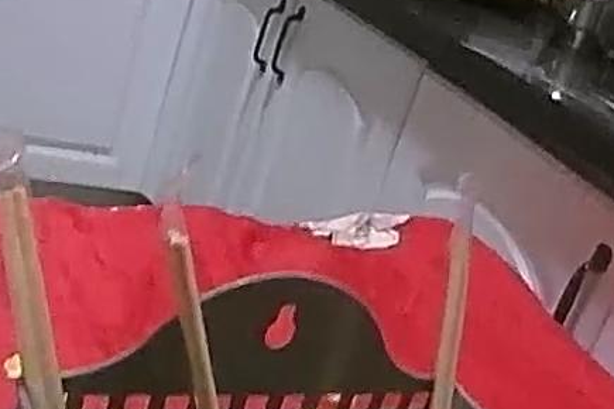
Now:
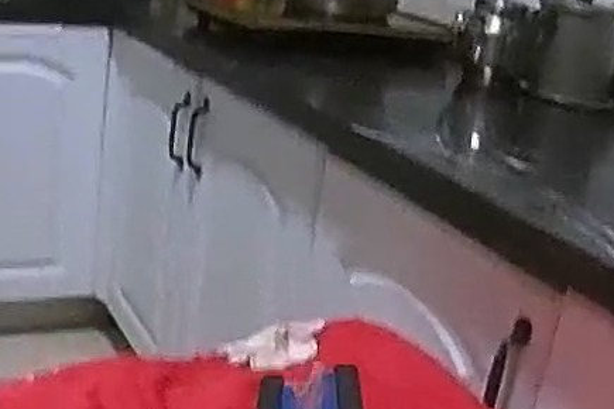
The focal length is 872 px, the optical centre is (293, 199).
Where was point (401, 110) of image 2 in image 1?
[502, 43]
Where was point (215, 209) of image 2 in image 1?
[292, 116]
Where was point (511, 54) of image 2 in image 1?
[605, 23]
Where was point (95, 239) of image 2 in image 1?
[154, 136]
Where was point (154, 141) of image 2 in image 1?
[239, 44]
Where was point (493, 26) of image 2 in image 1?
out of view
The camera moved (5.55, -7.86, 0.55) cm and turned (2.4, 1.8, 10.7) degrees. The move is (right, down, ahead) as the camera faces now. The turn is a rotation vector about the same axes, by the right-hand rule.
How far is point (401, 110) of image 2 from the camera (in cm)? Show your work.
Match in image 1: (502, 43)
Lens distortion: too large to triangulate
Depth by eye ≈ 101.2 cm
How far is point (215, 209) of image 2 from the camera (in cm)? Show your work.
Match in image 1: (292, 116)
Lens distortion: small
With the camera's turn undone = (292, 116) rotated by (-2.4, -1.8, -10.7) degrees = (253, 157)
Parallax in y = 157 - 209 = -52 px
Pixels from centre = 157 - 199 = -42 px
Depth = (focal length × move down - pixels from centre × move ahead) / parallax = (872 × (-7.86) - (-42) × 0.55) / (-52) = (-6853.92 - (-23.1)) / (-52) = -6830.82 / (-52) = 131.4 cm
